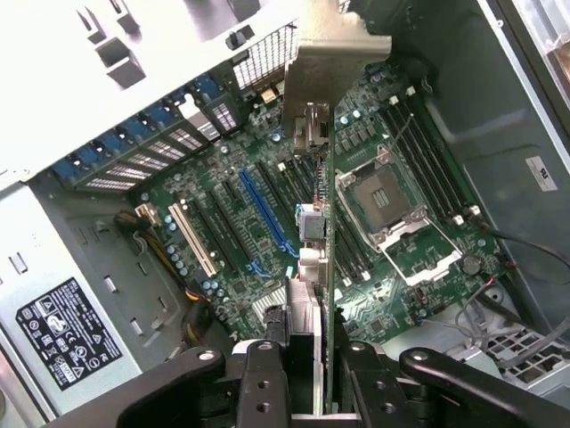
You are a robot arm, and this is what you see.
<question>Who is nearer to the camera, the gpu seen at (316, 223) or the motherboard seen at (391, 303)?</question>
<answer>That would be the gpu.</answer>
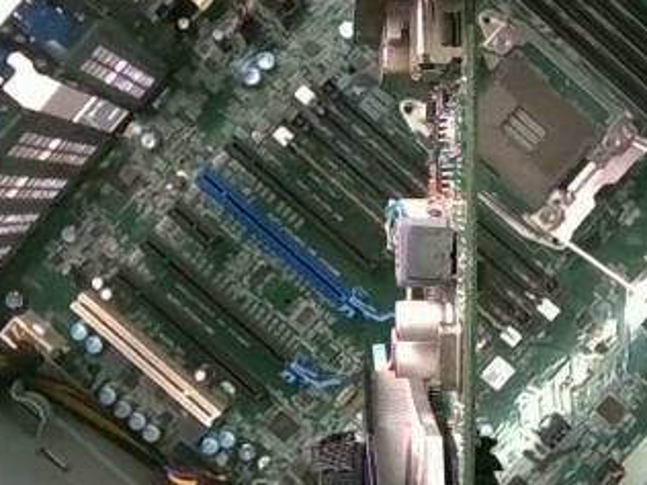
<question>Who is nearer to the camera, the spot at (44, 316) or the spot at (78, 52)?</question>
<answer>That would be the spot at (78, 52).</answer>
